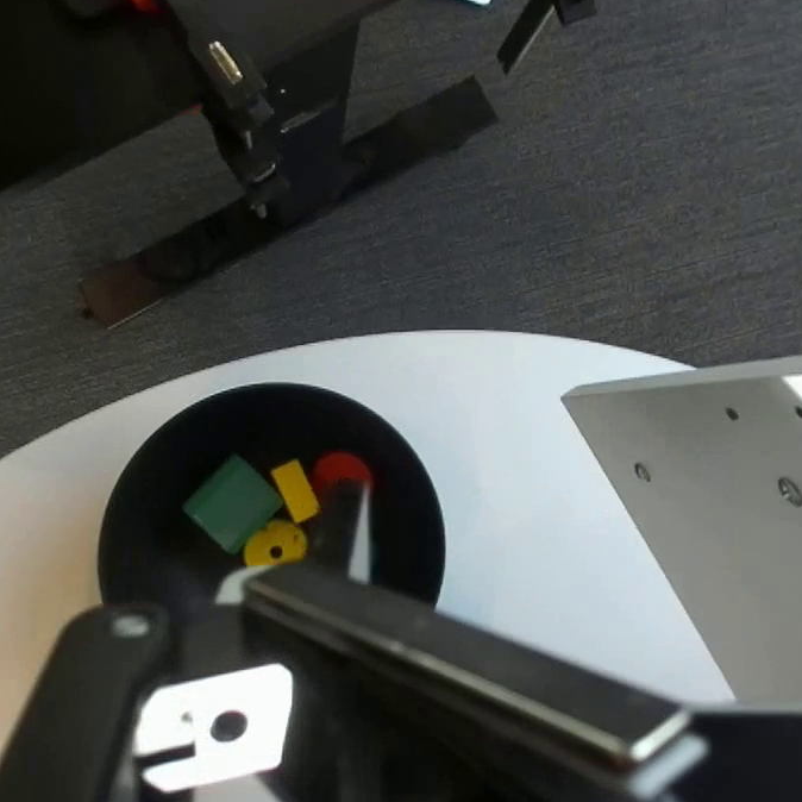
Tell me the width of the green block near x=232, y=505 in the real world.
4.0 cm
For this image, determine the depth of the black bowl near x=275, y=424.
46.1 cm
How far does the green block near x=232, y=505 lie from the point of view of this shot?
46.0 cm
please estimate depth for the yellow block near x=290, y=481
46.6 cm
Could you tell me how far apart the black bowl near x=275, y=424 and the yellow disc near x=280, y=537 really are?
6.6 cm
